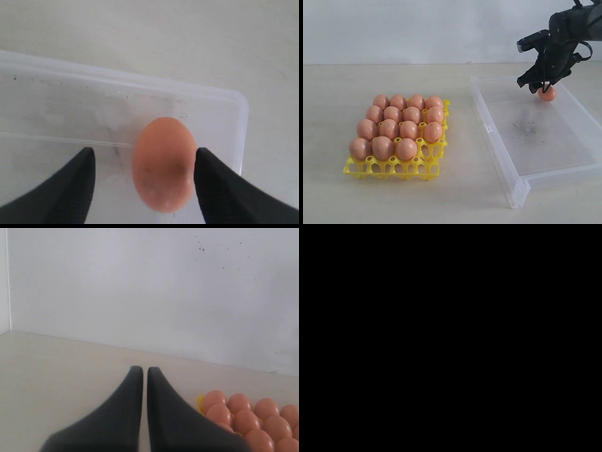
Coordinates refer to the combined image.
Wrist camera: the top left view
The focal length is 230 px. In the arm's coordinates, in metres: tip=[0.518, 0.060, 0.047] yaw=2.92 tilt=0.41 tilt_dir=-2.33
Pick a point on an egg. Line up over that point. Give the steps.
Egg: pixel (164, 163)
Going straight down, the gripper lands at: (142, 157)
Gap right in the picture ~ 0.012 m
Gap up in the picture ~ -0.002 m
Picture right, in the arm's axes = (cos(yaw), sin(yaw)) = (cos(2.92), sin(2.92)) = (-0.976, 0.220)
Picture up, in the arm's axes = (-sin(yaw), cos(yaw)) = (-0.220, -0.976)
Move = gap right * picture right + gap up * picture up = 0.012 * (-0.976, 0.220) + (-0.002) * (-0.220, -0.976) = (-0.011, 0.005) m
Goal = tip + move = (0.518, 0.060) + (-0.011, 0.005) = (0.507, 0.065) m
Distance to move = sqrt((-0.011)**2 + 0.005**2) = 0.012 m
Already lined up (within 0.02 m)? 0.012 < 0.02, so yes
